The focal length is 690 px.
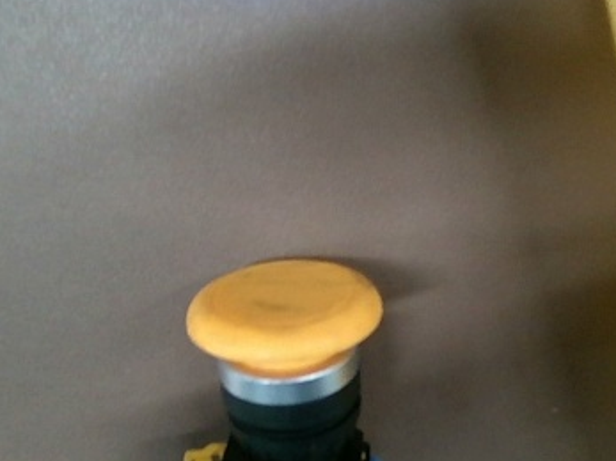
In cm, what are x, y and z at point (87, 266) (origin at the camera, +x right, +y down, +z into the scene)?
(-5.1, 0.9, 16.2)

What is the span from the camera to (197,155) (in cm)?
15.1

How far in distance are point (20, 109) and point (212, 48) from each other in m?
0.04

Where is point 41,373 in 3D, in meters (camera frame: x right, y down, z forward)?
(-0.066, 0.036, 0.171)

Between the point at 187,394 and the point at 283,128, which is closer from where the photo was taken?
the point at 283,128

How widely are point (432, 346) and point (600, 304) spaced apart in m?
0.04

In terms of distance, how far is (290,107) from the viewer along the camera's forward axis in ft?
0.48

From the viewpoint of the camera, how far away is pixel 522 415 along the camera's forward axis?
160 mm

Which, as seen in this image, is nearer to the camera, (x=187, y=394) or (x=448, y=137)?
(x=448, y=137)

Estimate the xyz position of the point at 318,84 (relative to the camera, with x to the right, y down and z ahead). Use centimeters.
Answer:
(0.2, -3.0, 14.4)

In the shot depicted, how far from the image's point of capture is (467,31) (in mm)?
137

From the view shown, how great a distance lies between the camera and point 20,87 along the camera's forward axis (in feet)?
0.50

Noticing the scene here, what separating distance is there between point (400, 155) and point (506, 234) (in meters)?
0.03

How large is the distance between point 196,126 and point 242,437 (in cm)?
6.7

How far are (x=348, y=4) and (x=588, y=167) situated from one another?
0.194 ft

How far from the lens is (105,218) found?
0.16 m

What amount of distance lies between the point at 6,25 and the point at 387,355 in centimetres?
11.0

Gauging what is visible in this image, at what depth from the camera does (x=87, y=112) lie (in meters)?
0.15

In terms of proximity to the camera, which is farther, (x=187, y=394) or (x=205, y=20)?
(x=187, y=394)

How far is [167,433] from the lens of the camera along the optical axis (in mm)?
173

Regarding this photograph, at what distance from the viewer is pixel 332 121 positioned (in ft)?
0.48
